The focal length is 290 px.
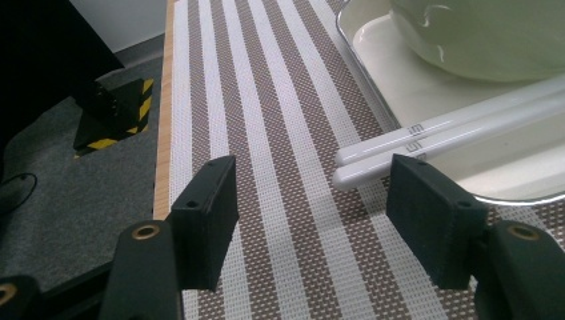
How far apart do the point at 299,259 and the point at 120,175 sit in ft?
3.766

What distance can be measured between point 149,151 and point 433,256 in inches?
46.30

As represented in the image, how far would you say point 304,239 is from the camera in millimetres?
124

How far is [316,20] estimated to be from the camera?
0.681ft

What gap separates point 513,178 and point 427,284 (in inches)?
2.15

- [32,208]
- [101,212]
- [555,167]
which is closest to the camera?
[555,167]

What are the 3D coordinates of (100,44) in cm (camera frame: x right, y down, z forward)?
(-80.7, -50.9, 126.8)

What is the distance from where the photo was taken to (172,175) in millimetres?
164

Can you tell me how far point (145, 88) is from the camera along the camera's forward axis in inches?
52.91

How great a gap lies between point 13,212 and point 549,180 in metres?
1.579

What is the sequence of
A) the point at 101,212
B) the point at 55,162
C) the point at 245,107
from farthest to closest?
the point at 55,162 → the point at 101,212 → the point at 245,107

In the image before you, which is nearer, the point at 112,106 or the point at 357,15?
the point at 357,15

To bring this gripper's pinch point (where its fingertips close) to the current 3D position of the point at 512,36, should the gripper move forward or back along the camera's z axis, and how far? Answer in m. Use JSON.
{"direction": "back", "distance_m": 0.018}

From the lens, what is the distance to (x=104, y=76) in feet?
4.966

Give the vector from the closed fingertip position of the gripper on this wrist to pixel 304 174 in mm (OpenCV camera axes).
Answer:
(1, 0, 28)

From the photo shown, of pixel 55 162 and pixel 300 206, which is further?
pixel 55 162

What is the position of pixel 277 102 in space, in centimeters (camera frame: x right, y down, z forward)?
(-0.3, -3.5, 17.3)

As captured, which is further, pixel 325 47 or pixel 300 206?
pixel 325 47

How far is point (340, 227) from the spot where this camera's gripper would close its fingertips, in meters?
0.028

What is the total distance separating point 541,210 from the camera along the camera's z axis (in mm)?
107

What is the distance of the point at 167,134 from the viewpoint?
0.606ft

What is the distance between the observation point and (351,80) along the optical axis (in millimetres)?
167

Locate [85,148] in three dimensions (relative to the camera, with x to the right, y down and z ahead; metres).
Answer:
(-0.848, -0.048, 1.235)

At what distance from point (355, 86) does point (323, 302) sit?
0.371 ft

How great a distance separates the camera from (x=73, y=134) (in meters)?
1.317

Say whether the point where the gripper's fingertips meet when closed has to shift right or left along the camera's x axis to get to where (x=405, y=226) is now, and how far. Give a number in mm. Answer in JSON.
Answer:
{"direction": "right", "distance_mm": 27}

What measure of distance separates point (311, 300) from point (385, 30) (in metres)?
0.159
